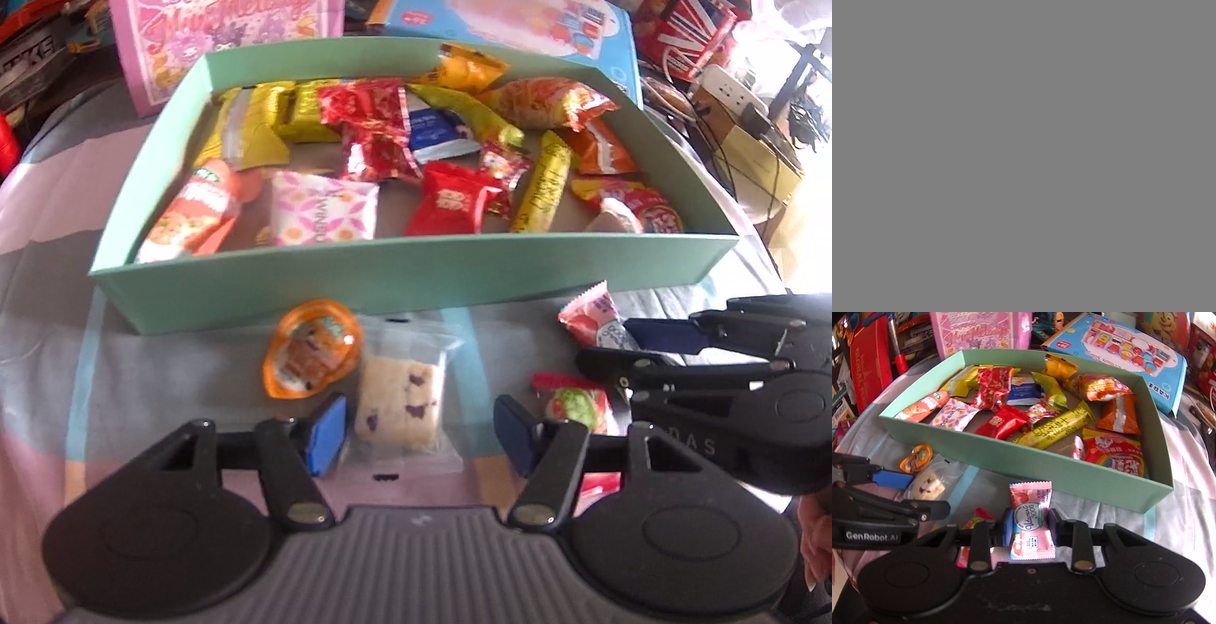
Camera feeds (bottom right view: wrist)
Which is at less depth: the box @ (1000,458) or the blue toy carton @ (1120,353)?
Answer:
Weighing the box @ (1000,458) against the blue toy carton @ (1120,353) for camera distance, the nearer is the box.
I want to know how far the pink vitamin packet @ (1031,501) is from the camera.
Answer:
Relative to the camera, the pink vitamin packet @ (1031,501) sits at a depth of 14.3 centimeters.
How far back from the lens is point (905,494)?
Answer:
Point (905,494) appears at a camera distance of 16.6 centimeters.
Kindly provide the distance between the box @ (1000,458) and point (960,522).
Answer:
A string stretched from the box @ (1000,458) to point (960,522) would measure 7.6 centimeters.
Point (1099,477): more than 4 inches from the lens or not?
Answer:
Yes.
